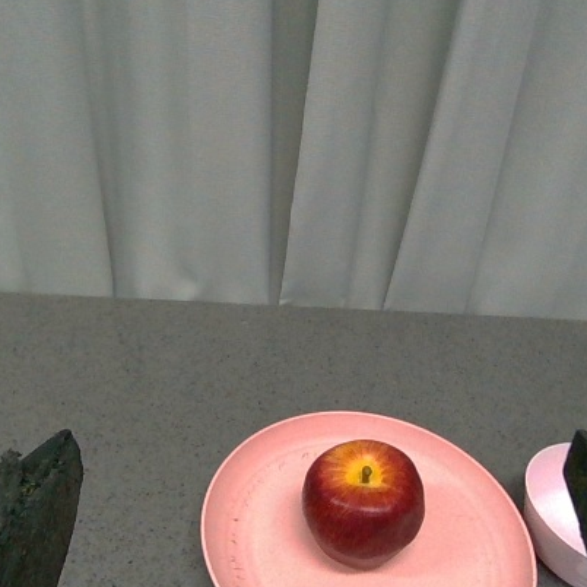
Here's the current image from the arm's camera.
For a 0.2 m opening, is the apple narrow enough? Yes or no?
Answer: Yes
